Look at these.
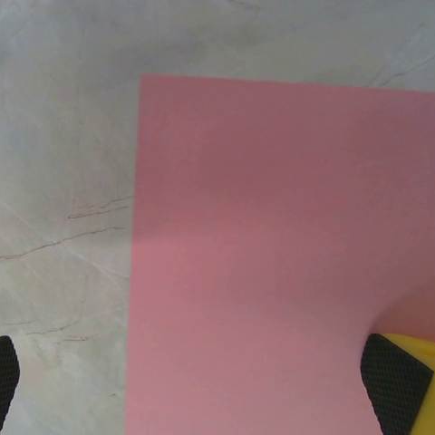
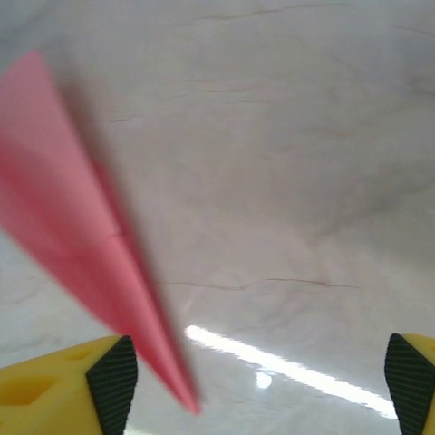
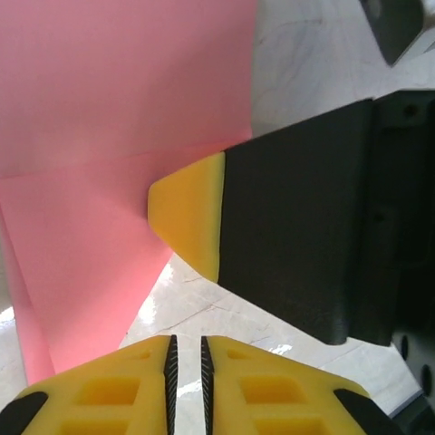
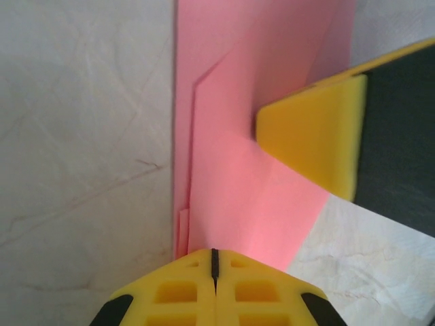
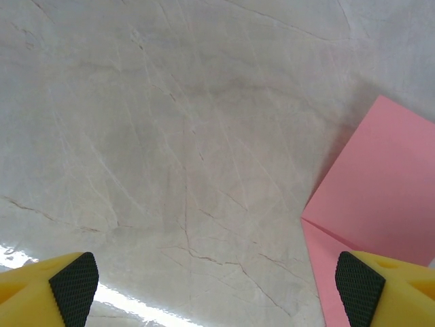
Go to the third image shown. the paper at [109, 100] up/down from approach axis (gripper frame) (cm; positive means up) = 6
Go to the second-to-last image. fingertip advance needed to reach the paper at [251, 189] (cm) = 2
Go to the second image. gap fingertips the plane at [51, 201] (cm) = 16
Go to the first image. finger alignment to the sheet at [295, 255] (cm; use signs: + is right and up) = (3, 2)
